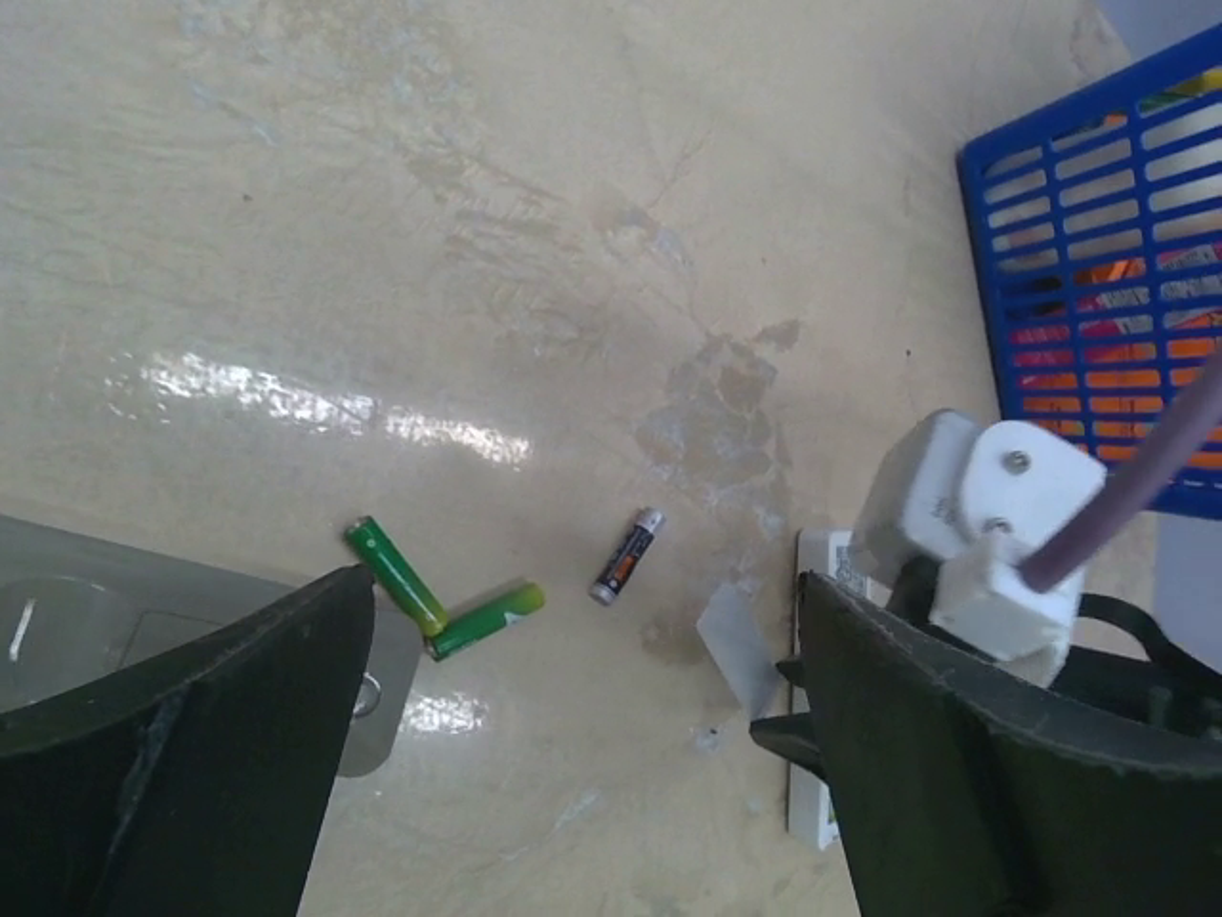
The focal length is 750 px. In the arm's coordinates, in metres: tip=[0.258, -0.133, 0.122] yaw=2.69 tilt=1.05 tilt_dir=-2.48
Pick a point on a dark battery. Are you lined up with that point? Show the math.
Dark battery: pixel (627, 556)
Where the gripper would land if lowered straight down: (389, 555)
Gap right in the image ~ 0.094 m
Gap up in the image ~ -0.003 m
Image right, in the arm's axes = (cos(yaw), sin(yaw)) = (cos(2.69), sin(2.69)) = (-0.900, 0.436)
Image up, in the arm's axes = (-sin(yaw), cos(yaw)) = (-0.436, -0.900)
Move = gap right * image right + gap up * image up = 0.094 * (-0.900, 0.436) + (-0.003) * (-0.436, -0.900) = (-0.083, 0.044) m
New position = tip + move = (0.258, -0.133) + (-0.083, 0.044) = (0.175, -0.089) m
Distance to move = sqrt((-0.083)**2 + 0.044**2) = 0.094 m
Lined up (within 0.02 m)? 0.094 >= 0.02, so no
